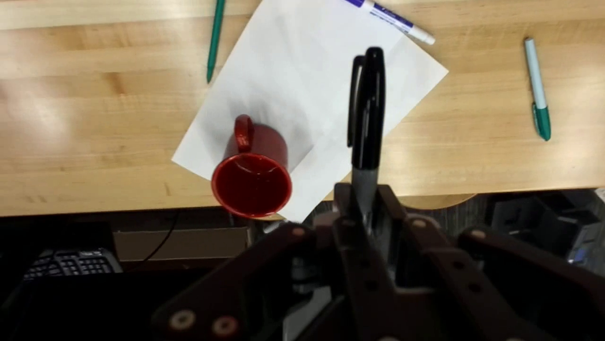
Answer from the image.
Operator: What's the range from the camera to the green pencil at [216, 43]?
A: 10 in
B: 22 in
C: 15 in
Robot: C
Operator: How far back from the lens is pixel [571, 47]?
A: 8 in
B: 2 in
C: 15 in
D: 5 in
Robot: C
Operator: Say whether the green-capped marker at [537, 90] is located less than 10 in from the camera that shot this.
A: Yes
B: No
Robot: B
